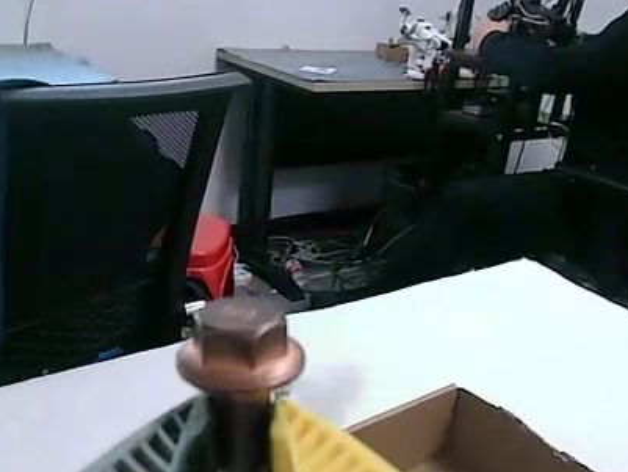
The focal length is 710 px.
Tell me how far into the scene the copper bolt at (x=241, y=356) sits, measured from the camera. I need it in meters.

0.111 m

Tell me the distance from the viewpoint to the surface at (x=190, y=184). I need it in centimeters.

79.6 cm

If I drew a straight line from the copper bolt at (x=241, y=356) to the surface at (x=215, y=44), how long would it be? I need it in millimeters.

2361 mm

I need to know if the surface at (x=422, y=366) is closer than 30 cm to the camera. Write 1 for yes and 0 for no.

0

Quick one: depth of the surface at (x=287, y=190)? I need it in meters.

2.659 m

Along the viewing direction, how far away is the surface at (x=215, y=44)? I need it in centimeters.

235.8 cm

